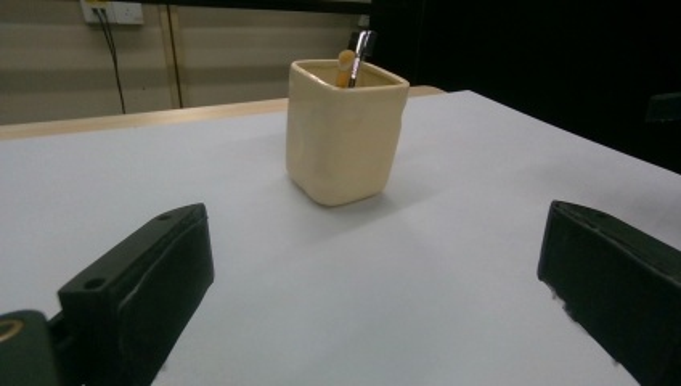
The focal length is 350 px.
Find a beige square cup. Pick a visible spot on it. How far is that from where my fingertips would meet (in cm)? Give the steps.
Where the fingertips would meet: at (373, 213), depth ≈ 11.2 cm
Beige square cup: at (344, 121), depth ≈ 26.1 cm
Forward = object depth - fingertip depth = 26.1 - 11.2 = 14.9 cm
Right of the fingertips ≈ -0.7 cm
Down from the fingertips ≈ -6.0 cm
Straight-line distance = √(forward² + right² + down²) = √(14.9² + (-0.7)² + (-6.0)²) = 16.1 cm
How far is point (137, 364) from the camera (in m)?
0.06
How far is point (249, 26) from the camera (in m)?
1.46
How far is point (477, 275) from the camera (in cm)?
26.5
